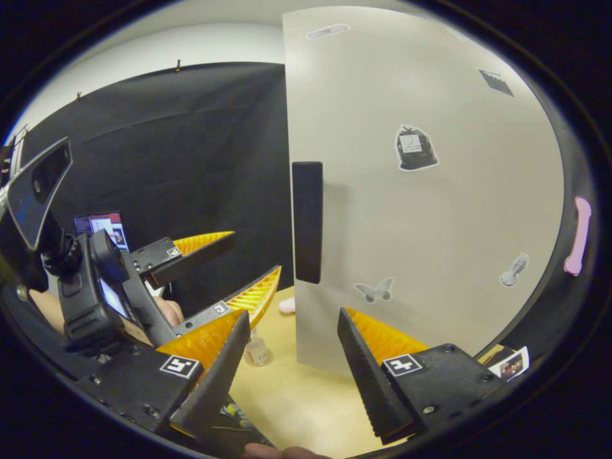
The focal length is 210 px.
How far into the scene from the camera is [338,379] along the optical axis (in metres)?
0.383

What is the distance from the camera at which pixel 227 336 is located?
96 millimetres

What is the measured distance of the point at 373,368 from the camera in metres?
0.067

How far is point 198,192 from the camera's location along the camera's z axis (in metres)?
0.603

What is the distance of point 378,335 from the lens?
99mm

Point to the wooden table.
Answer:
(299,402)

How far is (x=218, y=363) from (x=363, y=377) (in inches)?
2.81

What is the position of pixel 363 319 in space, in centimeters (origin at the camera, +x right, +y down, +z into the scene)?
(4.0, 6.8, 12.2)

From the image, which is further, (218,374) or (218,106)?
(218,106)

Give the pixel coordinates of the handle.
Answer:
(307, 220)

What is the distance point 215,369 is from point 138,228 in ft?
2.701

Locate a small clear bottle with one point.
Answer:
[257, 352]

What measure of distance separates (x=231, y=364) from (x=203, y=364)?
2.2 cm

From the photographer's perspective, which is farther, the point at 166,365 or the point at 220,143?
the point at 220,143

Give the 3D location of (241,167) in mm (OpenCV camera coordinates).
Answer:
(-205, -230, 614)

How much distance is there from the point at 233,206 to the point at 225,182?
9.6cm

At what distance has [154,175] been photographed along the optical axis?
0.574 metres

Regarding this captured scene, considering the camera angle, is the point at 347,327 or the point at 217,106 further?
the point at 217,106

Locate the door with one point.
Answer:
(427,211)

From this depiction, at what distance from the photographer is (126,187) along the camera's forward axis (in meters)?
0.540

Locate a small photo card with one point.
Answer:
(510, 364)

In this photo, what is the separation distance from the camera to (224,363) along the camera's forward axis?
73 mm
